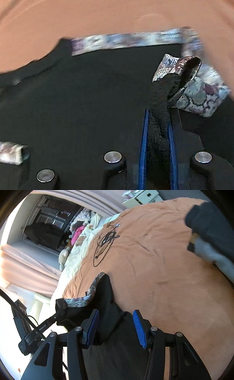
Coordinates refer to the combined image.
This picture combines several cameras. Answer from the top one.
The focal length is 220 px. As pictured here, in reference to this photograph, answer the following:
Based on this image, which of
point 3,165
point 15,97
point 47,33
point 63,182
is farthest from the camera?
point 47,33

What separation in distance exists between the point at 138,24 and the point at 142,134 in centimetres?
25.8

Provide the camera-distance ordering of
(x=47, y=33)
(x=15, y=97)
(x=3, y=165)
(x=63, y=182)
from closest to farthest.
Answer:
(x=63, y=182) → (x=3, y=165) → (x=15, y=97) → (x=47, y=33)

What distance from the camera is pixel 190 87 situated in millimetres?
123

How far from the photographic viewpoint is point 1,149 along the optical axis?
24.6cm

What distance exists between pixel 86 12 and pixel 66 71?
0.401 feet

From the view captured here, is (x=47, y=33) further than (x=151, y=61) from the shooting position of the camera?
Yes

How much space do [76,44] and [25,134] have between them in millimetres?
145

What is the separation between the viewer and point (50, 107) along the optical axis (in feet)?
0.887

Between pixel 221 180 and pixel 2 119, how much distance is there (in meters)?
0.281

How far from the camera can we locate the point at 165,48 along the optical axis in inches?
11.22

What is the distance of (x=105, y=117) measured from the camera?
0.251 m

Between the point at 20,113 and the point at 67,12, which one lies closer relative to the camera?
the point at 20,113

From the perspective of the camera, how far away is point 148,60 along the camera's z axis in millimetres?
280

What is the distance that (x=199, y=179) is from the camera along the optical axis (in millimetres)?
72

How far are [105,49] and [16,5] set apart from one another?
0.233m

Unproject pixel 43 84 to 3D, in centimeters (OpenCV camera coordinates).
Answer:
(-10.1, -1.1, 28.8)

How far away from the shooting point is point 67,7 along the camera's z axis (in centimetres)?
35.8

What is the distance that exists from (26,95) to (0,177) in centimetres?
11.7

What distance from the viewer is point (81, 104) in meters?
0.265

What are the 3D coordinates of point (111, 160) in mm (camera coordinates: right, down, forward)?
(-3, 25, 82)

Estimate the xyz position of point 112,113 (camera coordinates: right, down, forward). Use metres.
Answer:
(-0.006, 0.022, 0.252)
